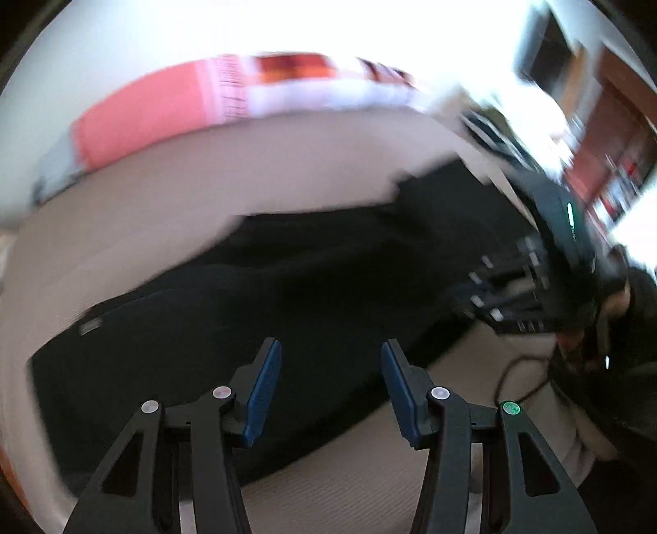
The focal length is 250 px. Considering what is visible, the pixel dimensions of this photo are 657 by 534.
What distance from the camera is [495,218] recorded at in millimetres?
359

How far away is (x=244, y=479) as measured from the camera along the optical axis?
136mm

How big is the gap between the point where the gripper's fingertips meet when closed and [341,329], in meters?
0.084

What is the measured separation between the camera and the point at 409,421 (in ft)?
0.233

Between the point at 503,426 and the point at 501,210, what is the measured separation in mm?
454

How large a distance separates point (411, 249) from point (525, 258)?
129 mm

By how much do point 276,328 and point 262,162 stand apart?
0.271 metres

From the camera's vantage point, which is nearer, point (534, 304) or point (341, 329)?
point (534, 304)

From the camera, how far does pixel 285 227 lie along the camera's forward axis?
269 millimetres

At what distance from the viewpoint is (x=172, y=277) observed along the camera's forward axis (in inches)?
8.39

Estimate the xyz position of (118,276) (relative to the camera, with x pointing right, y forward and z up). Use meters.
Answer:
(-0.241, 0.215, 0.001)

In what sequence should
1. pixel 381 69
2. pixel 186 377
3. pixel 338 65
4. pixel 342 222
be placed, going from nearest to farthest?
pixel 186 377 → pixel 342 222 → pixel 338 65 → pixel 381 69

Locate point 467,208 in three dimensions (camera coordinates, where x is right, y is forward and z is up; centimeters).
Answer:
(22.4, 35.4, 11.1)

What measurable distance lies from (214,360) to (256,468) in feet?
0.300

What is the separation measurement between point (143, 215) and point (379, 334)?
328mm

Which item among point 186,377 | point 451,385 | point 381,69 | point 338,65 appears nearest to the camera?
point 186,377

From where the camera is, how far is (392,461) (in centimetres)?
16.1

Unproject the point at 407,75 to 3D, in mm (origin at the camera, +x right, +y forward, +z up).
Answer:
(237, 556, 609)

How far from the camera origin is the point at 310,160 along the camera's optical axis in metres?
0.368

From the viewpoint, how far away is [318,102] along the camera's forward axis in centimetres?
47.8

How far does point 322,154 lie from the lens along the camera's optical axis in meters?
0.383

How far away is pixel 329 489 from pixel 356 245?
0.761 feet

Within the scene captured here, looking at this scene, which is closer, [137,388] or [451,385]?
[137,388]

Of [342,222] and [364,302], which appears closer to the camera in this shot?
[364,302]

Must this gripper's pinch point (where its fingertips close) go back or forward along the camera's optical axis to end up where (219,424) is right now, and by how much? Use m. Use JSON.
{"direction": "back", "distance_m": 0.070}

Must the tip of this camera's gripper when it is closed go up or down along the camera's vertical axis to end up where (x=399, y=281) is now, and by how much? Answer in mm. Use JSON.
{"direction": "up", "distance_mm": 30}

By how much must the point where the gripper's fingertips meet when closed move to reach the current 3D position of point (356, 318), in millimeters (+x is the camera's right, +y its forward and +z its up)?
(24, 90, -2)
